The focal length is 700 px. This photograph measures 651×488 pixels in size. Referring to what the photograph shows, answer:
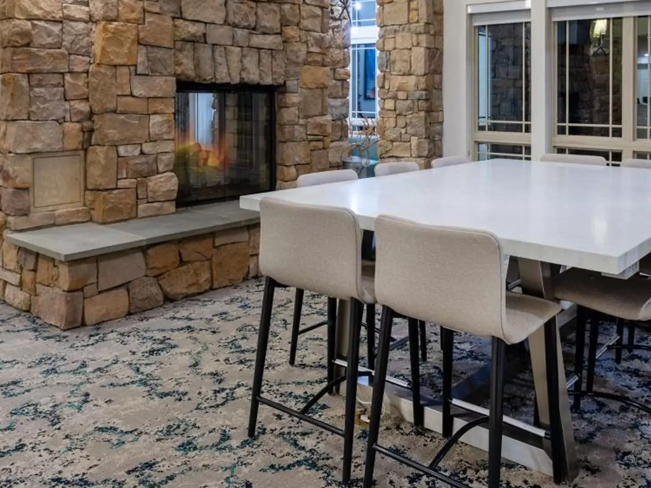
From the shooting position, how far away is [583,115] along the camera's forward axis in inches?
244

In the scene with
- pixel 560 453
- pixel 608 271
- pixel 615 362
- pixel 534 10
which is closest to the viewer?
pixel 608 271

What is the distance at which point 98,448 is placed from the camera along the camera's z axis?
96.2 inches

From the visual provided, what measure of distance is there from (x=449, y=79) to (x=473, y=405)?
4798 mm

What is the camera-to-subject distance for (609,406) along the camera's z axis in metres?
2.74

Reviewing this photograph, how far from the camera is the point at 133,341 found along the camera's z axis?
3.47 m

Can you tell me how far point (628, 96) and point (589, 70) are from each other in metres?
0.42

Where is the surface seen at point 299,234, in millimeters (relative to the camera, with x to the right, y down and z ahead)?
(-82, -35, 2267)

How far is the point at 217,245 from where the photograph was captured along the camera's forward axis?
4266 mm

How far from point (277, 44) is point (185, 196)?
49.3 inches

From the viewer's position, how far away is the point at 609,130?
6.08 metres

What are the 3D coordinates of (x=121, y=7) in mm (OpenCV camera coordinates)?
(-1153, -1341, 3895)

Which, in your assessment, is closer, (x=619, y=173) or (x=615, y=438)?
(x=615, y=438)

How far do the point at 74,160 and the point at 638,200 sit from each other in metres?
2.97

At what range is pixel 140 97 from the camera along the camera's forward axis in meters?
4.08

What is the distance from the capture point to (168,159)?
14.1ft

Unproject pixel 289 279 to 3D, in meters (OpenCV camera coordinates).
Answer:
(-0.12, 0.11, 2.35)

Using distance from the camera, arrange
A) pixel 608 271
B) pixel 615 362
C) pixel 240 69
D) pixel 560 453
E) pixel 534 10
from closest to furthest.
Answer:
pixel 608 271 → pixel 560 453 → pixel 615 362 → pixel 240 69 → pixel 534 10

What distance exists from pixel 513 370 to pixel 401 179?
0.95m

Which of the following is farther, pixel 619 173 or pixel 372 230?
pixel 619 173

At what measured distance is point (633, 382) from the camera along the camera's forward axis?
9.68 ft

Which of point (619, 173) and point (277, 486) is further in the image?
point (619, 173)

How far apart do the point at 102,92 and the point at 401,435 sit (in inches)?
101
